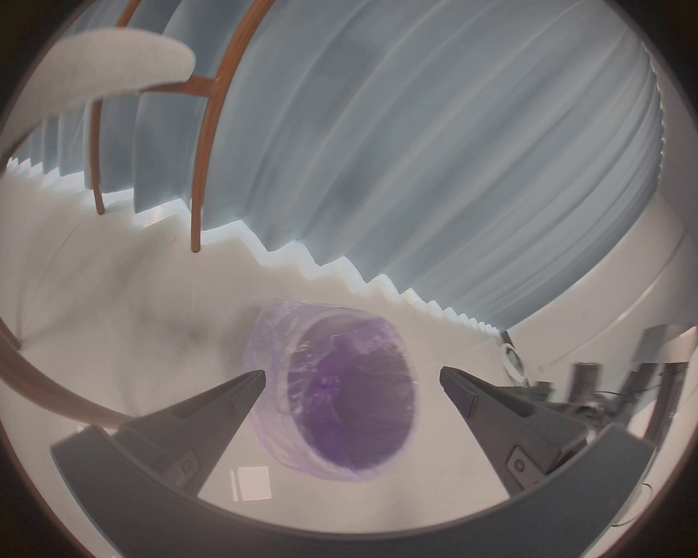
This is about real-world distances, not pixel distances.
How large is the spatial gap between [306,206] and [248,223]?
0.198 m

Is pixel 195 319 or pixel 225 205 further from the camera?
pixel 225 205

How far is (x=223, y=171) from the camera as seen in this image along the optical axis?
0.348 metres

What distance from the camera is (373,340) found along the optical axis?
33.2cm

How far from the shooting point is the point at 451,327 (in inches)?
41.23

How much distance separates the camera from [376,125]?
1.237ft

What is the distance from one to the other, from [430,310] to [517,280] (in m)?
0.583

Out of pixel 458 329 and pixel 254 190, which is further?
pixel 458 329

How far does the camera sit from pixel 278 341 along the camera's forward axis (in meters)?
0.212

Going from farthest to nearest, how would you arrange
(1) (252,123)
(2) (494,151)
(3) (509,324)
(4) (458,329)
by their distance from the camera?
1. (3) (509,324)
2. (4) (458,329)
3. (2) (494,151)
4. (1) (252,123)

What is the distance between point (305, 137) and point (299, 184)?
0.103 meters

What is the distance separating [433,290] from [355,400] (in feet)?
2.409

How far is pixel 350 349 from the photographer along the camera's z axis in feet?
1.108

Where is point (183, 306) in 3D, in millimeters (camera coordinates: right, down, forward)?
(-367, 59, 330)

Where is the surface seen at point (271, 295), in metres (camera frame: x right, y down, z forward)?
(-0.213, 0.043, 0.496)

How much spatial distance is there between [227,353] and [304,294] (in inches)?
11.06

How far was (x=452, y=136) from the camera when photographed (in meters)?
0.407

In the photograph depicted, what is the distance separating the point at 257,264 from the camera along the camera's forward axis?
521mm

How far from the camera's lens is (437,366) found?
757mm

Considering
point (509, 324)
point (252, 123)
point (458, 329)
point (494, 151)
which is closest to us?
point (252, 123)

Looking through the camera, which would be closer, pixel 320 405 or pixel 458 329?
pixel 320 405

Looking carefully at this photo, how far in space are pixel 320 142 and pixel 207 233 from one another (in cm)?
40.2

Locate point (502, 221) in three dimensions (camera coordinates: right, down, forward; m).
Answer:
(0.610, -0.230, 0.598)
